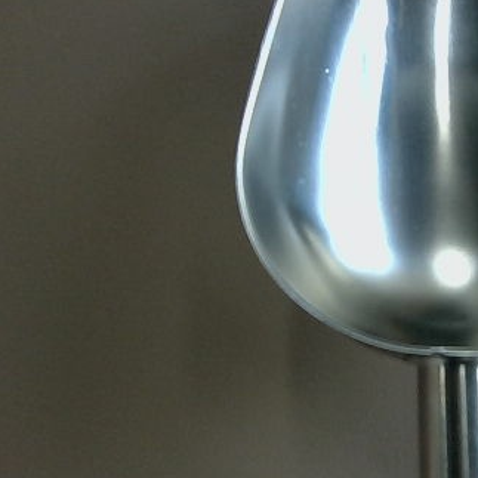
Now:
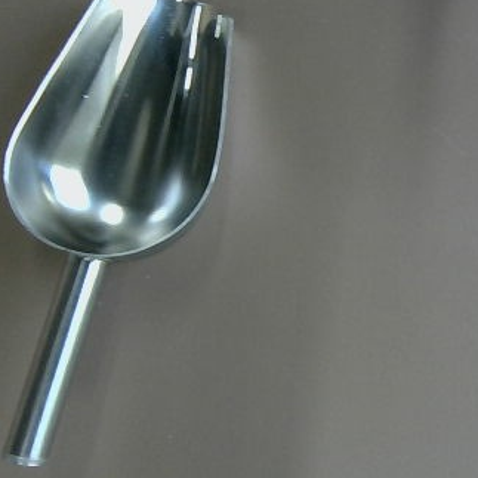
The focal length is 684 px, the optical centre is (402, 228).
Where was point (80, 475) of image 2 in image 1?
out of view
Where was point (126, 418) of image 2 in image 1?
out of view
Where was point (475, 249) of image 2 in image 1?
out of view
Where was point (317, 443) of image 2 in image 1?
out of view
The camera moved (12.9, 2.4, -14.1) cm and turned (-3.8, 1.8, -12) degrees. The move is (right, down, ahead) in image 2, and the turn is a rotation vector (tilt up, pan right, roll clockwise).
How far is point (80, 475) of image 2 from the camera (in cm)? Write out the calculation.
In image 1: out of view, so can't triangulate
Depth ≈ 35.3 cm
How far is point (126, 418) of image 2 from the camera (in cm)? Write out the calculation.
In image 1: out of view, so can't triangulate
Depth ≈ 35.5 cm
